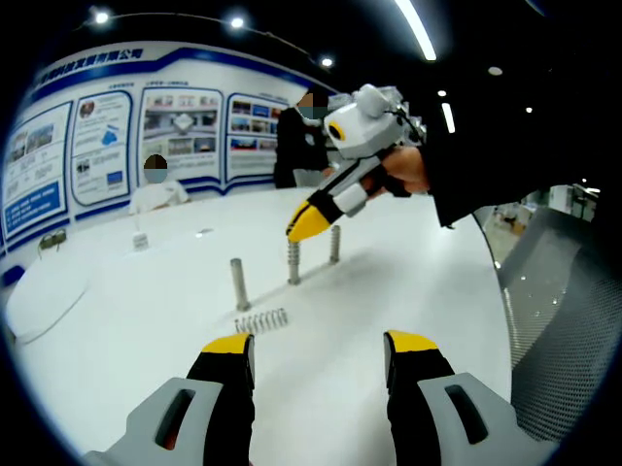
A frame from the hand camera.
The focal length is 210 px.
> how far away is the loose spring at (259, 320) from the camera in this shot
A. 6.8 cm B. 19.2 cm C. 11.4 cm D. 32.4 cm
B
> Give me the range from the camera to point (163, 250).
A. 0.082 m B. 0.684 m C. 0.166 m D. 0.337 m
D
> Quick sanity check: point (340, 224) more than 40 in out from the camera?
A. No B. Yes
A
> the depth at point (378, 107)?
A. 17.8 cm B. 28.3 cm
A
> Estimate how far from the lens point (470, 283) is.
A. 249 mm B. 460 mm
A
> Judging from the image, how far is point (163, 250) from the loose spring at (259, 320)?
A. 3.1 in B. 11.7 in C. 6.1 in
B
